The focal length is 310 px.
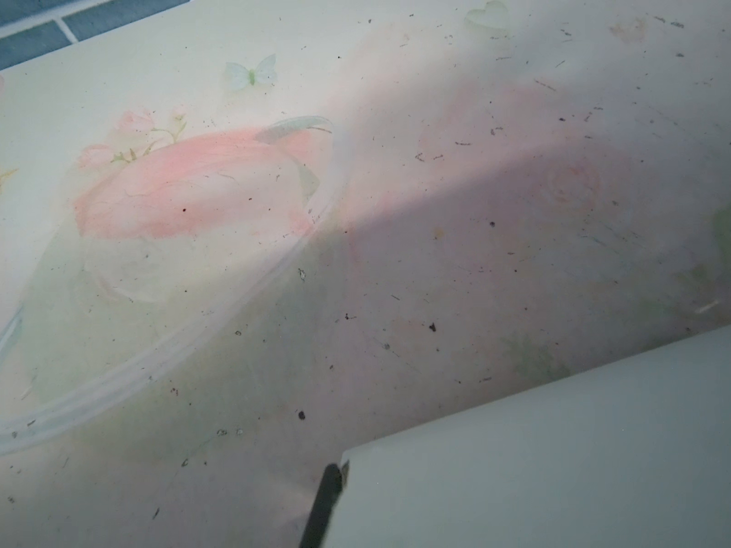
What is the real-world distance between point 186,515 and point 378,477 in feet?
0.312

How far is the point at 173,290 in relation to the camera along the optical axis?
0.178 m

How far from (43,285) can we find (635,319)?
34.5cm

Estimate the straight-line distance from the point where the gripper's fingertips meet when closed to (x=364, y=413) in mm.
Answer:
62

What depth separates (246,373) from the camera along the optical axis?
15.8 cm

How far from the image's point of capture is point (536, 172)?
212 mm

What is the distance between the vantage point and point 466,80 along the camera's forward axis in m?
0.247

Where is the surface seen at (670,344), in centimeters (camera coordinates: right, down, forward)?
(15.6, 3.4, 16.7)

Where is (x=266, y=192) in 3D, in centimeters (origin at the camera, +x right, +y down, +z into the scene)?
(-6.8, -5.0, 20.6)

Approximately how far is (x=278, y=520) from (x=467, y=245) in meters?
0.168

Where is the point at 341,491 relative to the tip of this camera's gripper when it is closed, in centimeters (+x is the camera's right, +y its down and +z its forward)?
(-0.3, 2.9, 3.6)

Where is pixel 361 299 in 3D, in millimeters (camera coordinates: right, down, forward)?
(-3, 15, 176)

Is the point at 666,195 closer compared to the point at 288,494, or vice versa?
the point at 288,494

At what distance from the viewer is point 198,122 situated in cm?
23.3

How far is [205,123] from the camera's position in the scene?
23.2 cm

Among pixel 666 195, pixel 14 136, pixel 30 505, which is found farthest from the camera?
pixel 14 136

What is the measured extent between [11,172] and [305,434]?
0.922 feet

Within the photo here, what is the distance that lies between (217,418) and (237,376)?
21 mm

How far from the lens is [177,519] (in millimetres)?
131

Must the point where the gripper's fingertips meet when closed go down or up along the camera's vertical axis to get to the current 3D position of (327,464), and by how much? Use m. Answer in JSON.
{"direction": "down", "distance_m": 0.028}

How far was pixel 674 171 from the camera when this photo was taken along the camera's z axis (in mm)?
212

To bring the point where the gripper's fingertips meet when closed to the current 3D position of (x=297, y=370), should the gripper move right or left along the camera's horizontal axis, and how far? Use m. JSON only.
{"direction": "left", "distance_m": 0.030}

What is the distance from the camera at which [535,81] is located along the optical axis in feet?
0.805

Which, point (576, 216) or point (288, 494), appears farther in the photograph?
point (576, 216)

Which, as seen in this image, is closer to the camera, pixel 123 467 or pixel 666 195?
pixel 123 467

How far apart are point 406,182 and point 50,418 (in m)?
0.240

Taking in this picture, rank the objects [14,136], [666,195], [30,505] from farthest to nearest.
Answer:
[14,136], [666,195], [30,505]
